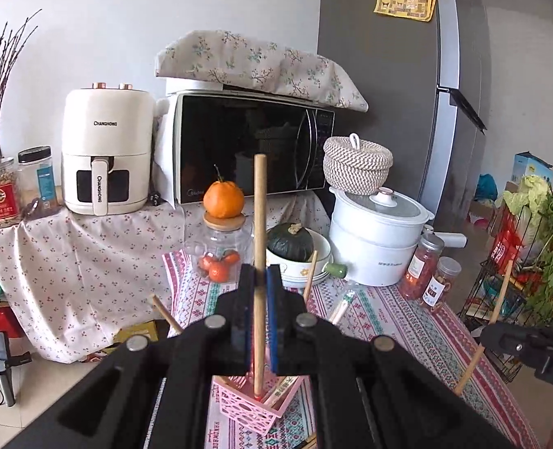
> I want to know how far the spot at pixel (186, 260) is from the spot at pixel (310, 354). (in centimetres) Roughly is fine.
56 centimetres
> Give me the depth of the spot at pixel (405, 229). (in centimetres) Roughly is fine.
45 centimetres
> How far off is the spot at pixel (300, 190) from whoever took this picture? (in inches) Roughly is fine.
28 inches
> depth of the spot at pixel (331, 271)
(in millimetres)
488 millimetres
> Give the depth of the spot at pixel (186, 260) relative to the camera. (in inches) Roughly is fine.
23 inches
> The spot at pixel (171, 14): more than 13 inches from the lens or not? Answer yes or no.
Yes
